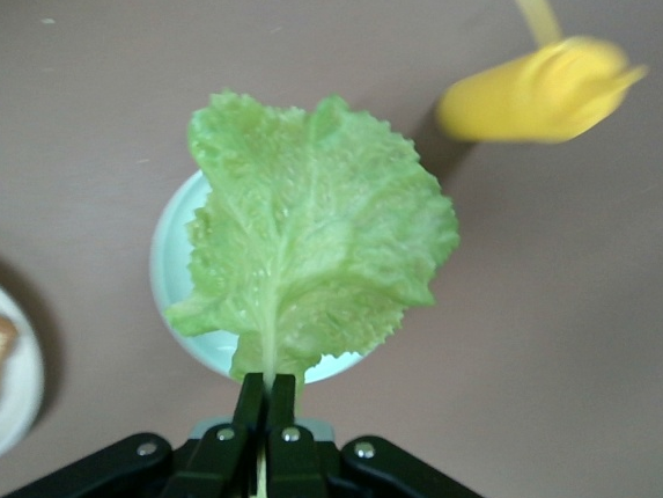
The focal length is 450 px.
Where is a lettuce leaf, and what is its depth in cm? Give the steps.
Location: (310, 242)
Edges: (298, 388), (334, 96)
Apparent size = sqrt((334 - 298)^2 + (388 - 96)^2) = 294 px
Actual size: about 11.8 cm
Distance = focal length * actual size / apparent size = 450 * 11.8 / 294 = 18.1 cm
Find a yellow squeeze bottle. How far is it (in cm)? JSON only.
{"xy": [542, 88], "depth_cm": 21.4}
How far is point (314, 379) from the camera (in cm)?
38.2
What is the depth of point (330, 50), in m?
0.348
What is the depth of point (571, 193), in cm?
37.1
